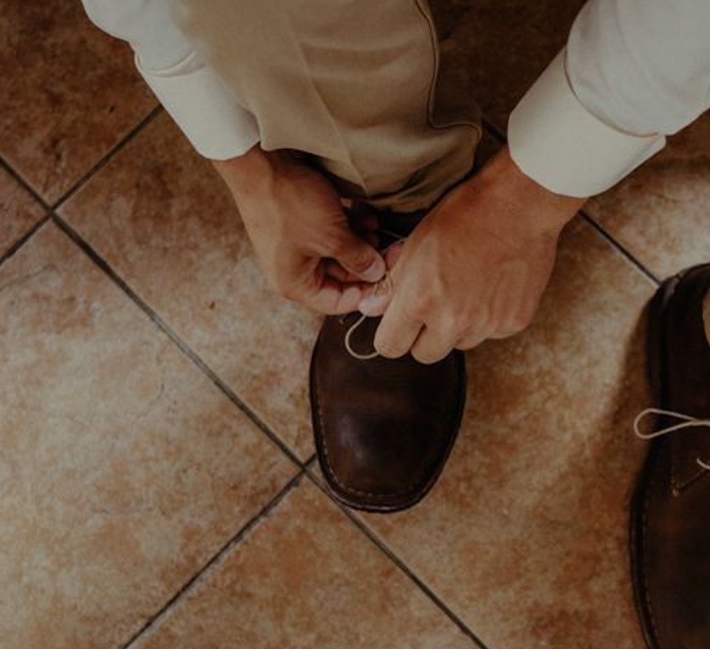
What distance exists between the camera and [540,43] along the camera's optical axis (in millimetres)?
845

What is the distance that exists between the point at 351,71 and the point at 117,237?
1.32ft

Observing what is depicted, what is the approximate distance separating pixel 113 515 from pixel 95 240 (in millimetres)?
257

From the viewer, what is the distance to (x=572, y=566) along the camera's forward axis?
0.76 metres

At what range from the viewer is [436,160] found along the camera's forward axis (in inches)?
24.2

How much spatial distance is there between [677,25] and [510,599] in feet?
1.68

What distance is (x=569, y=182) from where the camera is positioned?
55cm

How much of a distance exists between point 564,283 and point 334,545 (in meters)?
0.32

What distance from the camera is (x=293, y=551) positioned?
77cm

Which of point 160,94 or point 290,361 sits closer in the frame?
point 160,94

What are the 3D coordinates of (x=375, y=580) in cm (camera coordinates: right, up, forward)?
(2, -23, 77)

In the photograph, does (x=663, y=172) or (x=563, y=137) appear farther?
(x=663, y=172)

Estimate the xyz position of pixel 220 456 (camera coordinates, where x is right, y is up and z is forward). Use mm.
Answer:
(-123, -120, 791)

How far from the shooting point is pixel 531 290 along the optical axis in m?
0.63

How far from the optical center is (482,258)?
1.97 ft

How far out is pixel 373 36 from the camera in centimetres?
49

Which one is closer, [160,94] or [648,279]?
[160,94]

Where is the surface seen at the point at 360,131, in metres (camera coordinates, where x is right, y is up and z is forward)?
(0.00, 0.12, 0.55)

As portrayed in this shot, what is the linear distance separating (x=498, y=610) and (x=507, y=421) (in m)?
0.17

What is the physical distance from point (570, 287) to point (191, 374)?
0.36 meters

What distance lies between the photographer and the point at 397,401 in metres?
0.73
